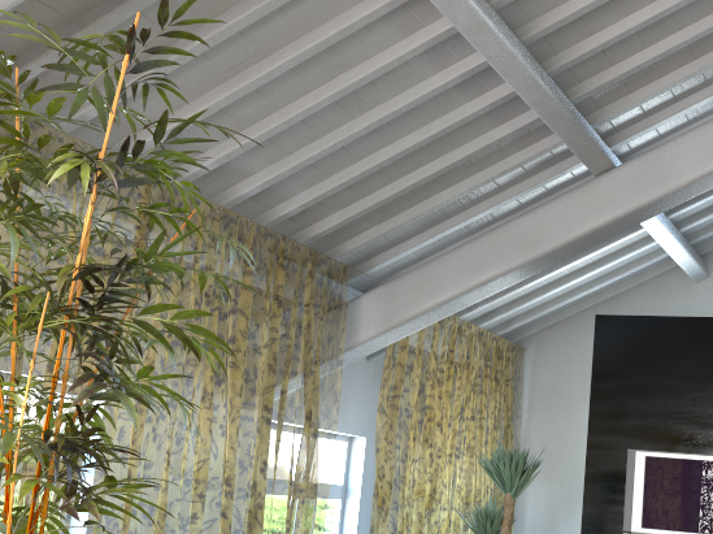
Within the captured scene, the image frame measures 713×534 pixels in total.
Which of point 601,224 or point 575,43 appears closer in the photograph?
point 575,43

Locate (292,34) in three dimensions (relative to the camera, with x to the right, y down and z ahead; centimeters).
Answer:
(-28, -103, 517)

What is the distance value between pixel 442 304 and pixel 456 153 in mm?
1079

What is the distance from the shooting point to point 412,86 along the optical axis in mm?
5886

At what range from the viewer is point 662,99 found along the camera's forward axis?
6.91 m

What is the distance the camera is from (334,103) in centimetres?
581

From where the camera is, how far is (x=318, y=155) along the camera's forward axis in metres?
6.11

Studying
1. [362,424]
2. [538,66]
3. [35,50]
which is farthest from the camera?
[362,424]

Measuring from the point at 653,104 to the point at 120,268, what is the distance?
14.6 feet

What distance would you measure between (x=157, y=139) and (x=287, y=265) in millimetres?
7141

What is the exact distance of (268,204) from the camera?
21.6 ft

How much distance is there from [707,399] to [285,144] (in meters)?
3.73

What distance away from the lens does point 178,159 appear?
11.0ft

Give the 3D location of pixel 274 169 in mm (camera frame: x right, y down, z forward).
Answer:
(-430, -516, 6171)

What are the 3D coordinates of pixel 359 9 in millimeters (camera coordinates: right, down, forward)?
(14, -1132, 5103)

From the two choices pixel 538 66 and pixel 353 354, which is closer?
pixel 538 66

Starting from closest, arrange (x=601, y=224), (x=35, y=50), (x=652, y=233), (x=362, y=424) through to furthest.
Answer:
(x=35, y=50) < (x=601, y=224) < (x=652, y=233) < (x=362, y=424)

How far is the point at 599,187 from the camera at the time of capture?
6926 mm

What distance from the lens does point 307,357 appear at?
15.6 meters

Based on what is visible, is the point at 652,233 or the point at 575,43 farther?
the point at 652,233

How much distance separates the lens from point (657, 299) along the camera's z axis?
9.92 metres

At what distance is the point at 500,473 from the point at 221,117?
2991 millimetres

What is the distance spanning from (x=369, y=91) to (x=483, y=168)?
1.43 m
